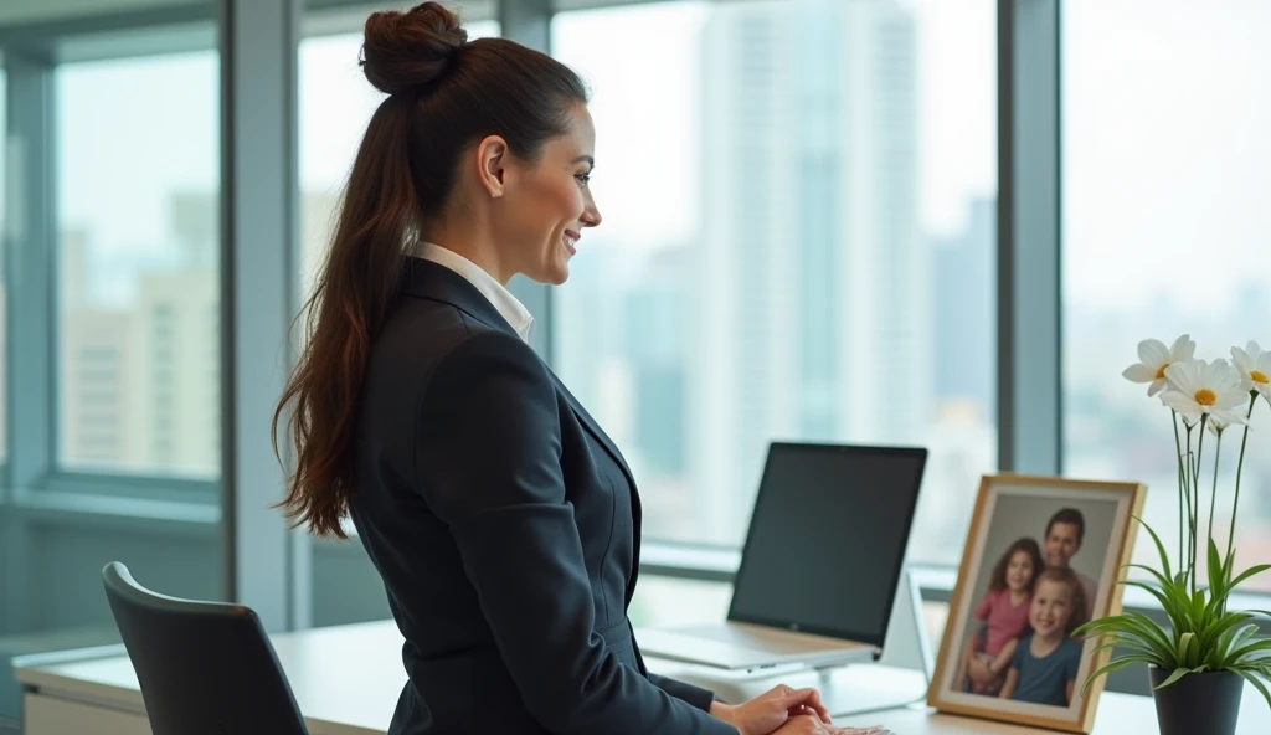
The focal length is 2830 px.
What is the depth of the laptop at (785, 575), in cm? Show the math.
Endpoints: (637, 631), (888, 631)
Real span ≈ 31.5 cm
Apparent span = 888 - 637 = 251 px
Distance from the camera = focal length * real span / apparent span = 2830 * 31.5 / 251 = 355.2 cm
